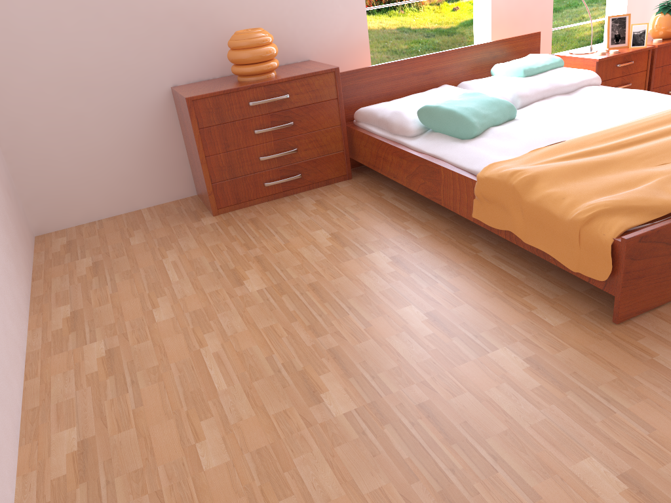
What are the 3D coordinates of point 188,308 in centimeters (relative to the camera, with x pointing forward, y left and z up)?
(222, 56, -22)

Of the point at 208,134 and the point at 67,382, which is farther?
the point at 208,134

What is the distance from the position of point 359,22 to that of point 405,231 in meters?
1.51

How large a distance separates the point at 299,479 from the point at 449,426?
407 millimetres

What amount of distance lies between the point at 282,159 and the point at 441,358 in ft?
5.50

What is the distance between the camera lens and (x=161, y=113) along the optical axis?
124 inches

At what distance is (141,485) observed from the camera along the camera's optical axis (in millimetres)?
1457

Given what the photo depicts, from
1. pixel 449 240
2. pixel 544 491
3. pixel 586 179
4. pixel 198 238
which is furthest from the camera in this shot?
pixel 198 238

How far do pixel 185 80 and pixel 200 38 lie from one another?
9.1 inches

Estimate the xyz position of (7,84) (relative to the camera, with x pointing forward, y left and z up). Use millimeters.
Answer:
(2810, 1586, 806)

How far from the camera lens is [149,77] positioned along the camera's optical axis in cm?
306

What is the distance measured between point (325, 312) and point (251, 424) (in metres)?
0.58

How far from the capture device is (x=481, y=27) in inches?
153

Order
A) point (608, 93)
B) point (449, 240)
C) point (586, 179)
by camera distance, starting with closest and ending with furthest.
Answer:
point (586, 179) → point (449, 240) → point (608, 93)

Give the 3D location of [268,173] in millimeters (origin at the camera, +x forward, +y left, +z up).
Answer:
(3093, 354, 413)

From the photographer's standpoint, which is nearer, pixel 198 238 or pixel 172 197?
pixel 198 238

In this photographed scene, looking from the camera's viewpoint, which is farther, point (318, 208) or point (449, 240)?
point (318, 208)

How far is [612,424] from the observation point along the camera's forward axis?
56.8 inches

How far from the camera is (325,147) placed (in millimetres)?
3172

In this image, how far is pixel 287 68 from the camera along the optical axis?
3196 mm

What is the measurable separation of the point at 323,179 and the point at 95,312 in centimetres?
145

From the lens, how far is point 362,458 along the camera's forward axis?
1.45 meters

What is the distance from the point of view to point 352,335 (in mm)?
1925
